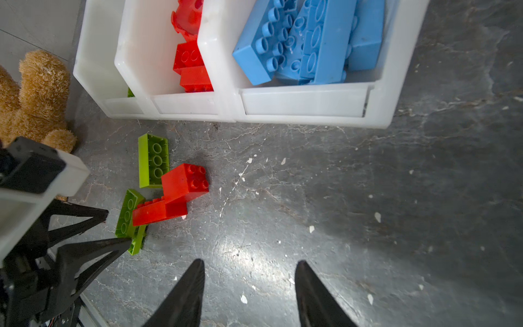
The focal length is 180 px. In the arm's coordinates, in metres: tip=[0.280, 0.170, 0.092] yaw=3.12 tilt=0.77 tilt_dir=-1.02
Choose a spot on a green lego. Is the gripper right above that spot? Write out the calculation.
Green lego: pixel (153, 149)
Going straight down, the gripper lands at: (295, 238)
Error right in the picture ≈ -0.175 m
Error up in the picture ≈ 0.089 m
Picture right, in the arm's axes = (cos(yaw), sin(yaw)) = (cos(3.12), sin(3.12)) = (-1.000, 0.022)
Picture up, in the arm's axes = (-sin(yaw), cos(yaw)) = (-0.022, -1.000)
Move = error right × picture right + error up × picture up = -0.175 × (-1.000, 0.022) + 0.089 × (-0.022, -1.000) = (0.173, -0.093) m
New position = tip + move = (0.280, 0.170) + (0.173, -0.093) = (0.453, 0.077) m
Length of the move = √(0.173² + (-0.093)²) = 0.196 m
Lined up (within 0.02 m)? 0.196 ≥ 0.02, so no
